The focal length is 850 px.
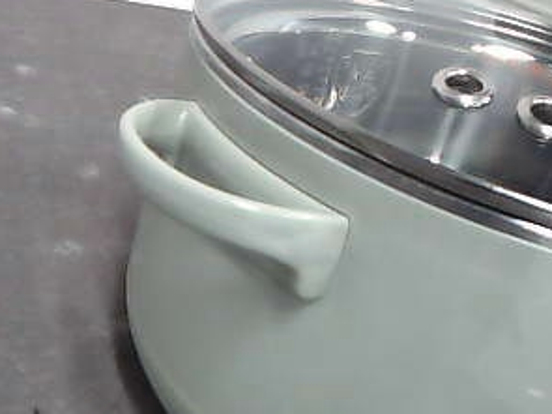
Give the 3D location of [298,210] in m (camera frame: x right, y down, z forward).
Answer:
(0.006, 0.001, 0.217)

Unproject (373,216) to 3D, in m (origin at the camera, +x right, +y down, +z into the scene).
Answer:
(0.024, 0.002, 0.209)

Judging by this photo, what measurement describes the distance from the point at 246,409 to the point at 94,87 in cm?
36.9

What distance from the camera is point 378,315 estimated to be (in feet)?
0.709

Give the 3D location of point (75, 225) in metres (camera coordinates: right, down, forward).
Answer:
(-0.098, 0.009, 0.412)

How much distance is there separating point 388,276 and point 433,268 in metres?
0.012

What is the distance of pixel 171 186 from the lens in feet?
0.709

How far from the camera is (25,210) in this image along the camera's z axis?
0.411 m

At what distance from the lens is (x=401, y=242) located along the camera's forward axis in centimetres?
20.7

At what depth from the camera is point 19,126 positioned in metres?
0.493

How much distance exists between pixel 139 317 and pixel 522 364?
0.470 feet

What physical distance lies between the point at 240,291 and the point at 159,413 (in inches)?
3.60

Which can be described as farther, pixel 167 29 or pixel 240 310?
pixel 167 29

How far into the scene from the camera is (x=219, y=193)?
0.215 metres

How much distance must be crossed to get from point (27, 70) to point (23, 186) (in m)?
0.163

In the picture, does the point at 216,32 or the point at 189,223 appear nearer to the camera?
the point at 189,223

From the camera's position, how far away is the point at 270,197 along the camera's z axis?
8.68 inches

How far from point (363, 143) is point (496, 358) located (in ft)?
0.202

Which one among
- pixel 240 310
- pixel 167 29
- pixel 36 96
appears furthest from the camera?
pixel 167 29

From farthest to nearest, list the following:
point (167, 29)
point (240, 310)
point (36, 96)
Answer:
point (167, 29)
point (36, 96)
point (240, 310)

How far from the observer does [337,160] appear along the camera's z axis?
0.211 meters

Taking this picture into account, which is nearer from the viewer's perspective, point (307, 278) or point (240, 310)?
point (307, 278)

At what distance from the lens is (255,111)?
0.229 m
